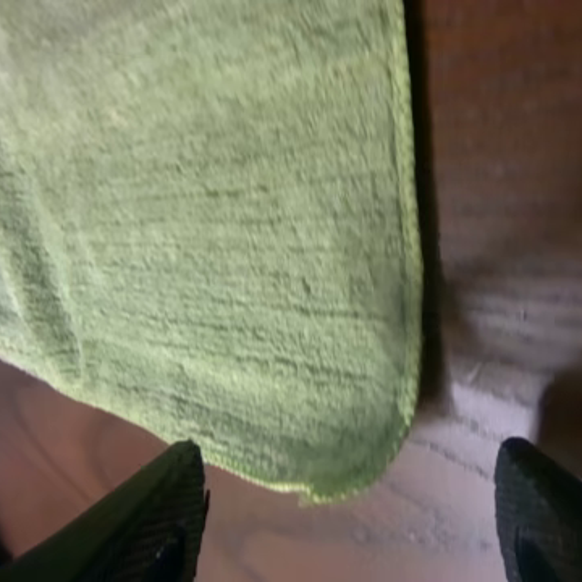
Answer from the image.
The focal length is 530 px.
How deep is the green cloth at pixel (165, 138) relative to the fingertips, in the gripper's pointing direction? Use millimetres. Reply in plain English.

Along the tool axis, the green cloth at pixel (165, 138) sits beyond the tool tip by 70 mm.

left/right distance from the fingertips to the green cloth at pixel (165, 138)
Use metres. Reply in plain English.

Measured left/right from the fingertips, the green cloth at pixel (165, 138) sits 0.047 m to the left.

